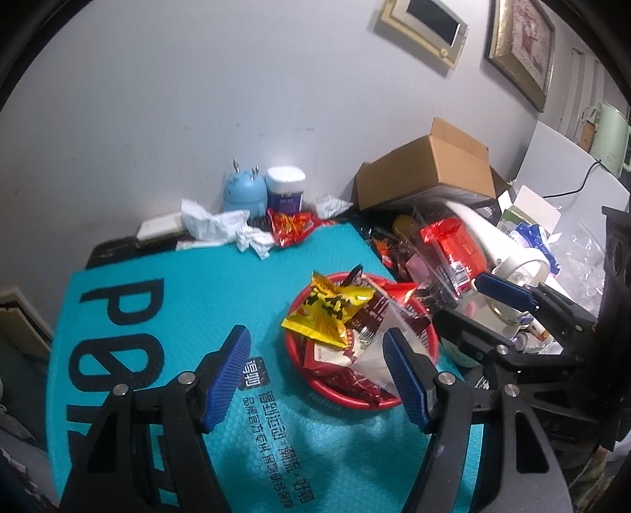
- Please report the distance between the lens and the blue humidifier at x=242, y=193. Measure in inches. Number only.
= 15.4
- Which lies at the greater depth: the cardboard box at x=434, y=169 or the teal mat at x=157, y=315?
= cardboard box
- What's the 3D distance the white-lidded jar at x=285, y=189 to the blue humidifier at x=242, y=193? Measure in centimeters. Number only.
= 8.0
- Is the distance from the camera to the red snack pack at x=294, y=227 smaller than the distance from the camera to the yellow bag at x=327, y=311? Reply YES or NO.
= NO
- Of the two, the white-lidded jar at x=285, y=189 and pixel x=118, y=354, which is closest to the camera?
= pixel x=118, y=354
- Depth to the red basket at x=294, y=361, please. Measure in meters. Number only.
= 0.222
